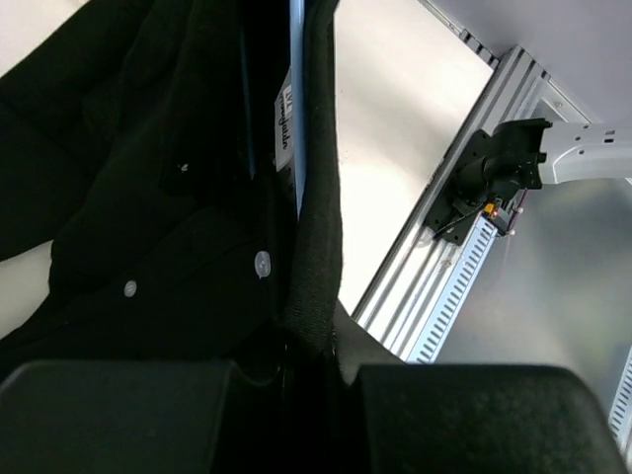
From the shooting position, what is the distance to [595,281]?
66.6cm

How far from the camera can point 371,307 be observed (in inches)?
20.57

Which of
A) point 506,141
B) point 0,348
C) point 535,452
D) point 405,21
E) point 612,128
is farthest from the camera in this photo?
point 405,21

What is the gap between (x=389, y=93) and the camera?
0.591 m

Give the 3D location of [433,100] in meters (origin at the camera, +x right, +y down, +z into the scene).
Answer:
(0.185, -0.225, 0.615)

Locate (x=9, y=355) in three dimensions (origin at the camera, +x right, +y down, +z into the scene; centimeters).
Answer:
(-28.4, 10.6, 35.0)

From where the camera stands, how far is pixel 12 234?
0.377 m

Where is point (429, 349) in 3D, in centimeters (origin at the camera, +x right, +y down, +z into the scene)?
(15.7, 15.2, 53.9)

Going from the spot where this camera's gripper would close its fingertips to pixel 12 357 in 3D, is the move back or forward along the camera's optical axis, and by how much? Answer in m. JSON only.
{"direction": "forward", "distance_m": 0.200}

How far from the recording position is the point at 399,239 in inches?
21.98

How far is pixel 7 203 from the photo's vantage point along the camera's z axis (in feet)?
1.226

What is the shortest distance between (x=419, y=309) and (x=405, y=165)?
214 millimetres

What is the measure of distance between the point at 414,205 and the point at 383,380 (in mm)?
556

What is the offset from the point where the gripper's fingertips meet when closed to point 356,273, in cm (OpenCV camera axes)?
(5.6, 2.5, 37.6)

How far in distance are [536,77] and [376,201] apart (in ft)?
1.377

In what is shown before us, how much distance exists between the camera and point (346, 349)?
0.082 m

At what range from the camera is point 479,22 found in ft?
2.228

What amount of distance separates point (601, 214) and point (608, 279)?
119 millimetres

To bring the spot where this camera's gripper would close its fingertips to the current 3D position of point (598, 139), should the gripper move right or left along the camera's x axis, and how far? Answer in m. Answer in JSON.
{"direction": "right", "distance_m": 0.309}

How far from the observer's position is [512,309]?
60.0cm

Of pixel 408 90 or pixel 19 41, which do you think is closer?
pixel 19 41

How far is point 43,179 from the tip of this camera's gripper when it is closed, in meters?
0.375

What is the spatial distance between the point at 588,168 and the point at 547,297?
0.275 metres

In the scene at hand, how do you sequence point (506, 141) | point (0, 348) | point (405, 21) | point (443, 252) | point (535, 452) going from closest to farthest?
1. point (535, 452)
2. point (0, 348)
3. point (506, 141)
4. point (443, 252)
5. point (405, 21)

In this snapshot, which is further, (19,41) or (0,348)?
(19,41)

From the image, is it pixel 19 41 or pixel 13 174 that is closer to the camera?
pixel 13 174

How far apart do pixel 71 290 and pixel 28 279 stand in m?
0.072
